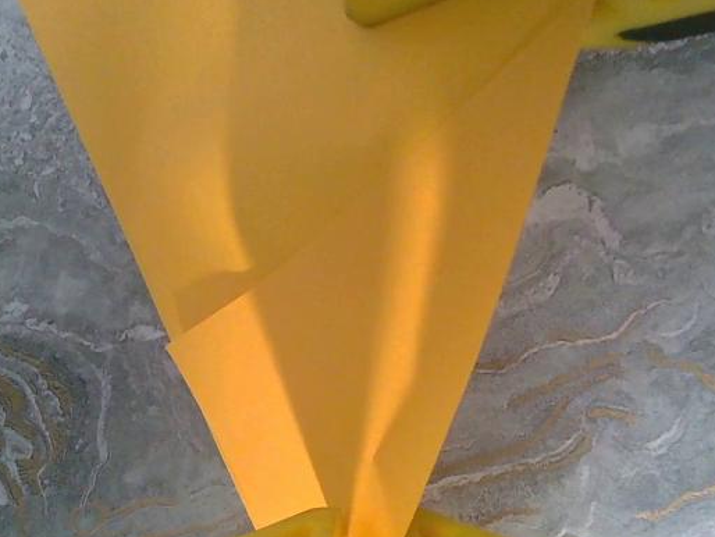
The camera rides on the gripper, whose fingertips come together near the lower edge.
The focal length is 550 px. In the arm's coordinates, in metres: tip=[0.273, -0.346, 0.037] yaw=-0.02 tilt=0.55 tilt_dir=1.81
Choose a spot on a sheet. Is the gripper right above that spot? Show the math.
Sheet: at (319, 246)
Where the gripper would land: (360, 535)
Offset right in the image: about -0.009 m
Offset up in the image: about 0.052 m
Image right, in the arm's axes = (cos(yaw), sin(yaw)) = (cos(-0.02), sin(-0.02)) = (1.000, -0.020)
Image up, in the arm's axes = (-sin(yaw), cos(yaw)) = (0.020, 1.000)
Move = offset right * image right + offset up * image up = -0.009 * (1.000, -0.020) + 0.052 * (0.020, 1.000) = (-0.008, 0.052) m
New position = tip + move = (0.273, -0.346) + (-0.008, 0.052) = (0.265, -0.294) m
Length of the move = sqrt((-0.008)^2 + 0.052^2) = 0.053 m
Lined up (within 0.02 m)? 0.053 >= 0.02, so no
